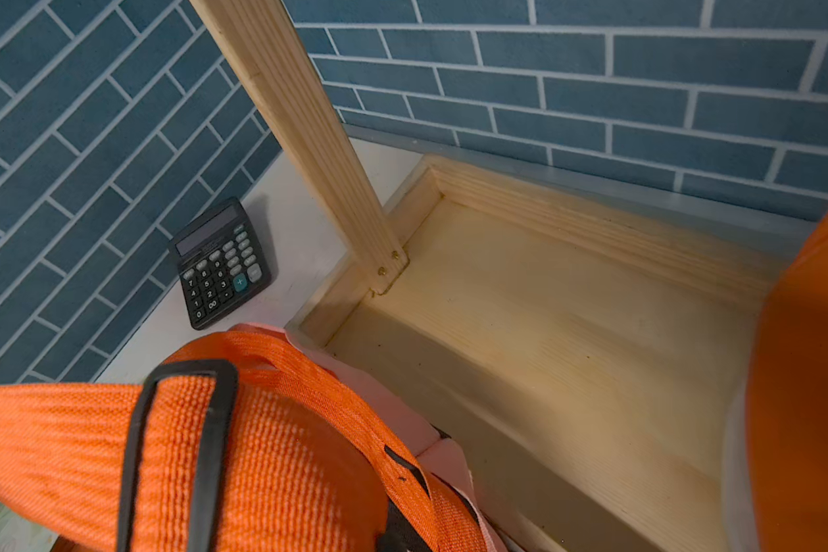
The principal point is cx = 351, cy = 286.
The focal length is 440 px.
Tell me the x, y and z of the black calculator as seen from the camera, in centimeters, with x right, y down, z forward.
(-17.7, -3.1, 56.3)
